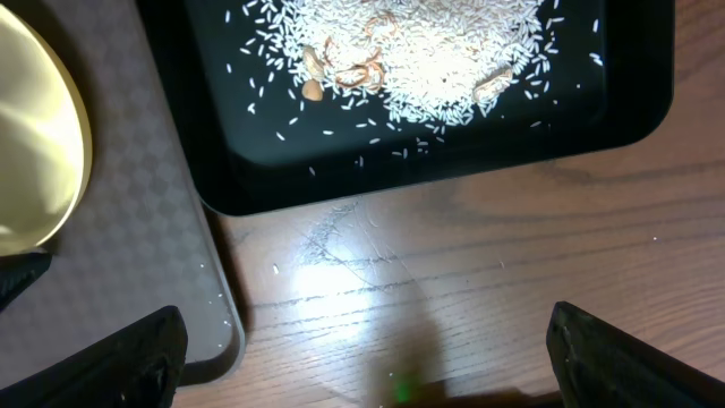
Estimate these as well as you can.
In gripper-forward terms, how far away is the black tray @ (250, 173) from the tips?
17.0 cm
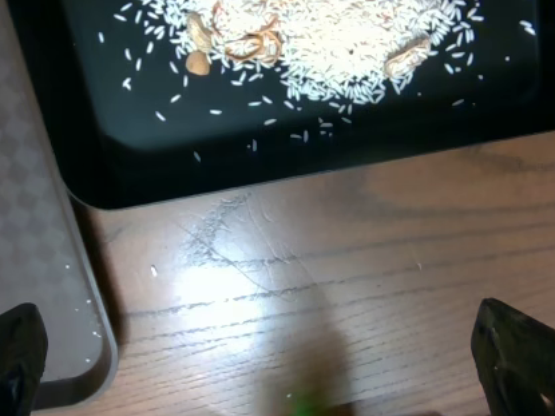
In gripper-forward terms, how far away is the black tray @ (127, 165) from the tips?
16.8 cm
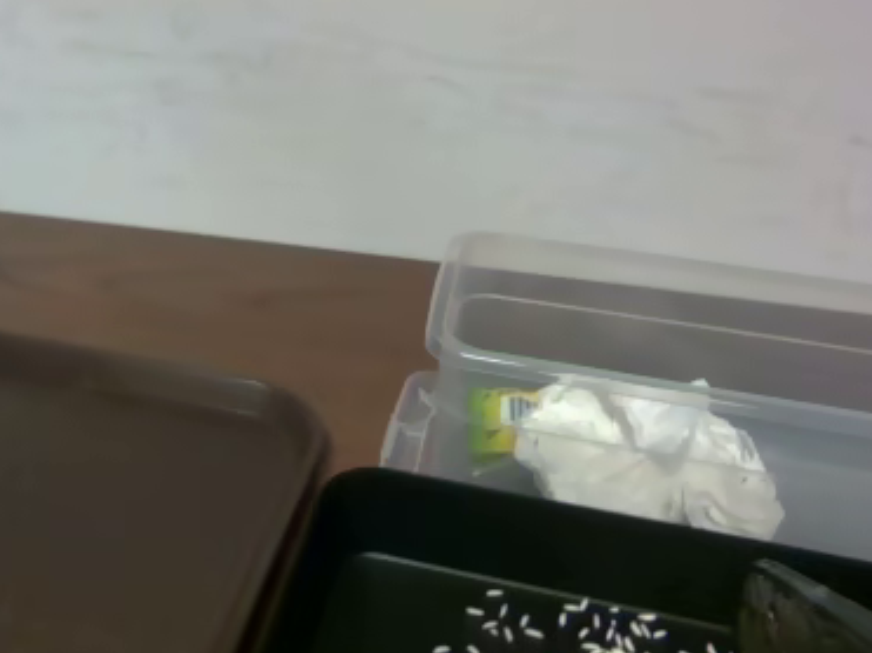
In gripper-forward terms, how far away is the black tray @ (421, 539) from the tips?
19.3 cm
